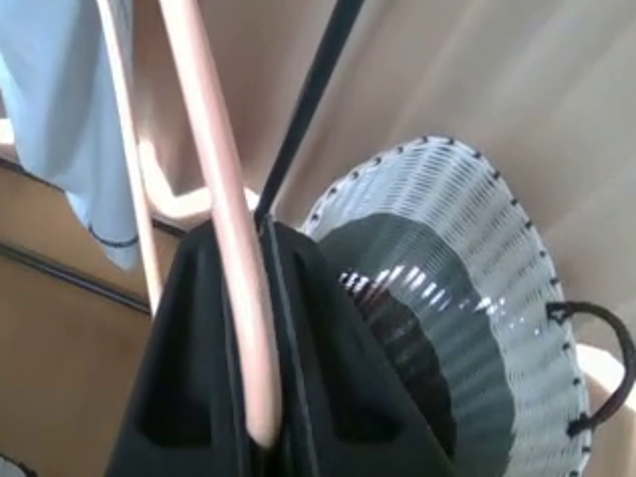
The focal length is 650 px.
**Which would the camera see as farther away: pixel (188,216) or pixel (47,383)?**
Pixel (188,216)

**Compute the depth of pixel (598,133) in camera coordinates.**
97.0 cm

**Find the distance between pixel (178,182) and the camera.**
125.2 cm

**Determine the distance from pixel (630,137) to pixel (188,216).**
72.5 cm

